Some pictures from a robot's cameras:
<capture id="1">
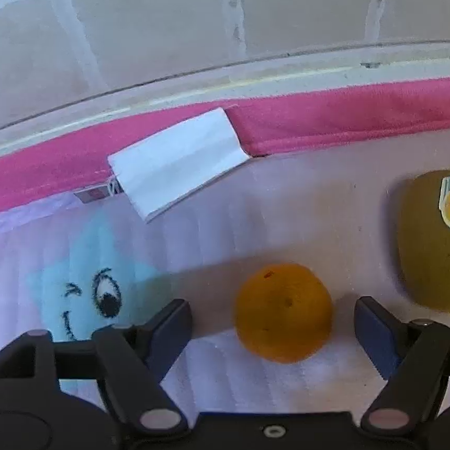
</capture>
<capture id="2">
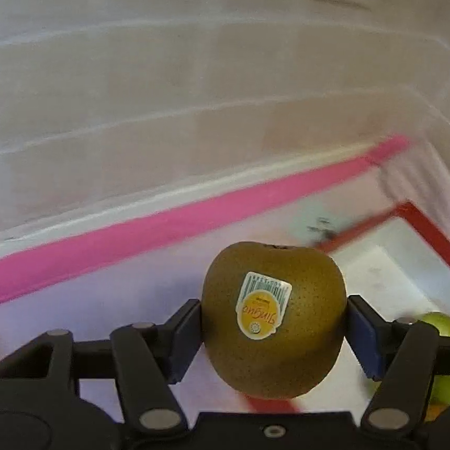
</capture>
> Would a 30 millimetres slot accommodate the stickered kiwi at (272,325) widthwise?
No
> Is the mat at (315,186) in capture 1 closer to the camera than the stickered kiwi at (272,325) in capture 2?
No
